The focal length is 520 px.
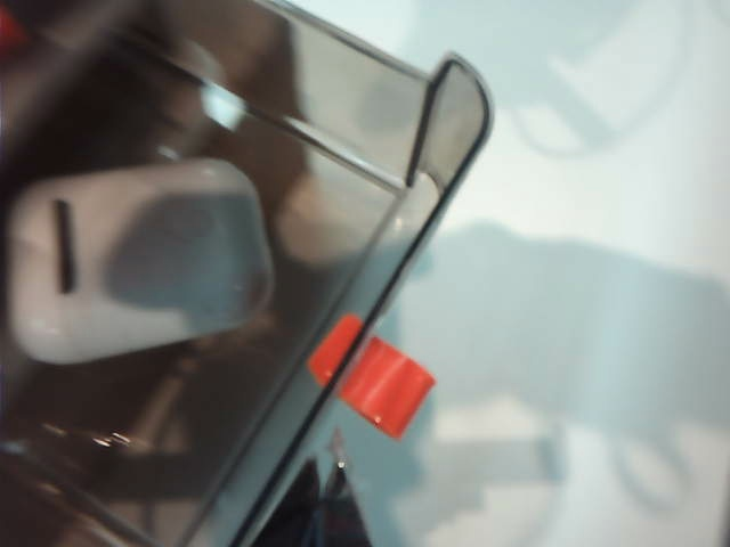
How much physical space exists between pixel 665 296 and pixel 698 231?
44 mm

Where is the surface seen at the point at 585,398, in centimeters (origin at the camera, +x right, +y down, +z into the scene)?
(9.3, 5.5, 23.0)

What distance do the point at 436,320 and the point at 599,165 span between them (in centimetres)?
12.6

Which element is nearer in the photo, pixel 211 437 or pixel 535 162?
pixel 211 437

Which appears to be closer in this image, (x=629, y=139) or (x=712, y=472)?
(x=712, y=472)

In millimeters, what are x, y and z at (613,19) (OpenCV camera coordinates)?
(145, -155, 316)

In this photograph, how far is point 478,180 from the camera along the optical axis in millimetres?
268

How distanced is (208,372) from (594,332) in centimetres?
17.6

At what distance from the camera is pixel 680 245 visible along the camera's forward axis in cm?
26.2

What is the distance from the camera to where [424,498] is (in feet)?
0.69

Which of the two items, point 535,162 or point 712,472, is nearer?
point 712,472

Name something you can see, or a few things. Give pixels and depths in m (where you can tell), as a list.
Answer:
- white earphone case (136, 258)
- grey drawer (341, 194): 0.256 m
- handle (374, 375)

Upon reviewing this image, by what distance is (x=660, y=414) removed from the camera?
0.753 feet

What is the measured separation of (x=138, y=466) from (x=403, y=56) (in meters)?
0.24

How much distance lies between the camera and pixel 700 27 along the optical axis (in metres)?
0.32

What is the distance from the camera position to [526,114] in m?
0.29

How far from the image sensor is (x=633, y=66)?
0.996 feet

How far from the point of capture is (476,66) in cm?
29.5
